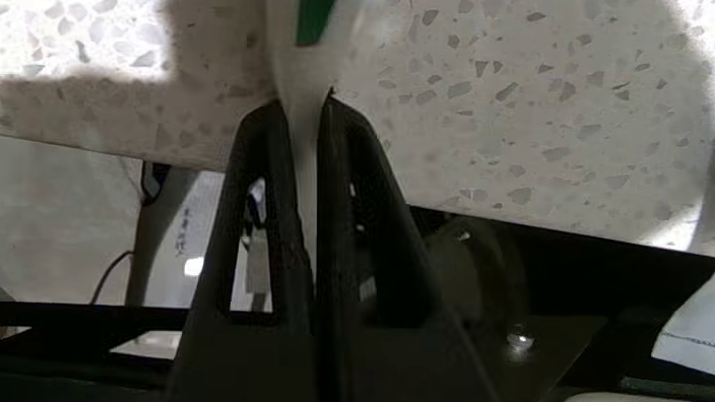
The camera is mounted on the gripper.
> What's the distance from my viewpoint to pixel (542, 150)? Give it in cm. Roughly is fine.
It's 15 centimetres away.
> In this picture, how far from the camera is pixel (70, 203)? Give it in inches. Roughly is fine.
The depth is 42 inches.
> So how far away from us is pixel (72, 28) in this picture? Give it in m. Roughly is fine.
0.12 metres or so.
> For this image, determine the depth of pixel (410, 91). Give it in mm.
Roughly 135 millimetres from the viewpoint.
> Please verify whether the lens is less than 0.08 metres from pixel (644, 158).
no
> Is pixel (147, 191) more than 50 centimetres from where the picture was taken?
yes
